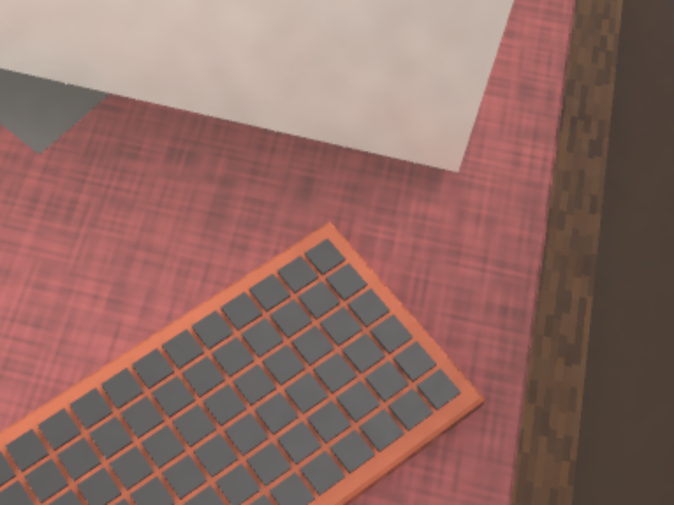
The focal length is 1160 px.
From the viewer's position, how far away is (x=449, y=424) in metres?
0.607

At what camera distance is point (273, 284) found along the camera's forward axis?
63.1cm

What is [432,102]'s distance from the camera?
0.643 meters

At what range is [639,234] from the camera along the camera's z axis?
1209 millimetres

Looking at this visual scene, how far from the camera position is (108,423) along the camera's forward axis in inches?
23.06

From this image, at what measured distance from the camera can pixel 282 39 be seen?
24.49 inches

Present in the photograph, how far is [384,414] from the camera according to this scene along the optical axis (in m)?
0.602

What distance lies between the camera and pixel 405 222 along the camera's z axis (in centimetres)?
67.6
